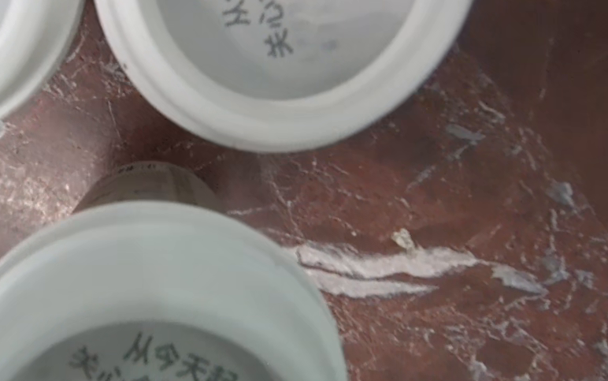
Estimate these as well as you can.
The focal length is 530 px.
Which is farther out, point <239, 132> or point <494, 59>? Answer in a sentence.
When point <239, 132> and point <494, 59> are compared by camera distance, the farther is point <494, 59>.
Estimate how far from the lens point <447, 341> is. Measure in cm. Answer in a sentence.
Point <447, 341> lies at roughly 22.7 centimetres from the camera.
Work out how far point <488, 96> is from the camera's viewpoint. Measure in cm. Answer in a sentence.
Seen from the camera, point <488, 96> lies at a depth of 19.9 centimetres.
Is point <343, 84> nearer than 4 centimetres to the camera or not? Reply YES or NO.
NO
